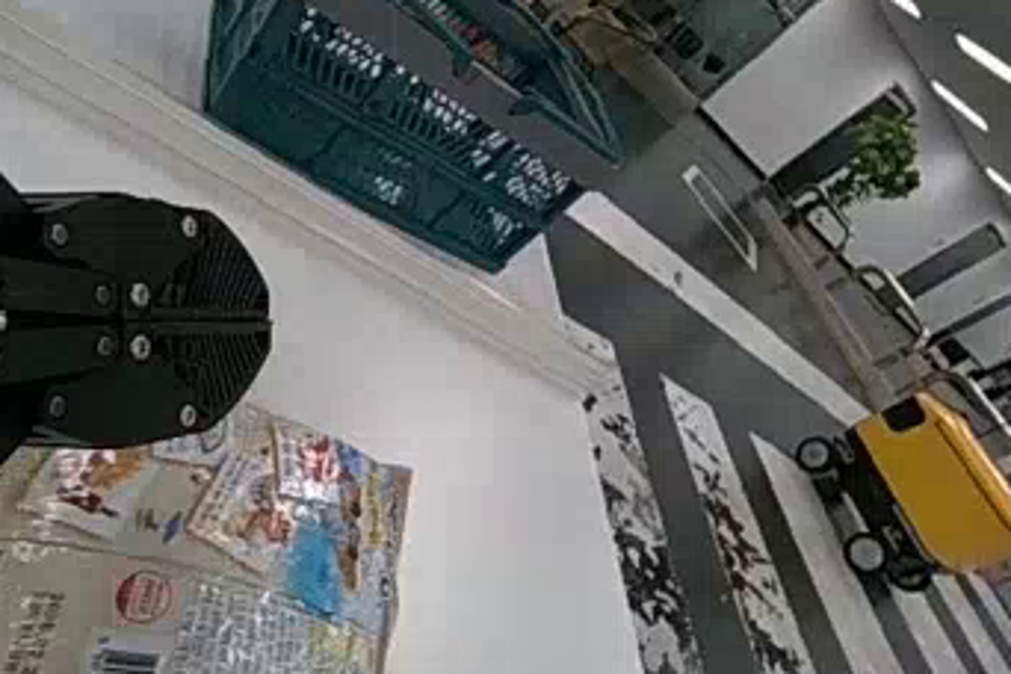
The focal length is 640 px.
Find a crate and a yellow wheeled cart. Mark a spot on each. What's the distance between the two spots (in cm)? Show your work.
Crate: pixel (308, 90), depth ≈ 43.3 cm
Yellow wheeled cart: pixel (909, 462), depth ≈ 303.0 cm
Gap across the image ≈ 236.2 cm
Depth gap = 303.0 - 43.3 = 259.7 cm
Total distance = sqrt(gap across the image^2 + depth gap^2) = sqrt(236.2^2 + 259.7^2) = 351.0 cm
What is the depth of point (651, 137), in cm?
596.5
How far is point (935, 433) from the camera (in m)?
2.994
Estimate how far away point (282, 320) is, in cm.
39.4
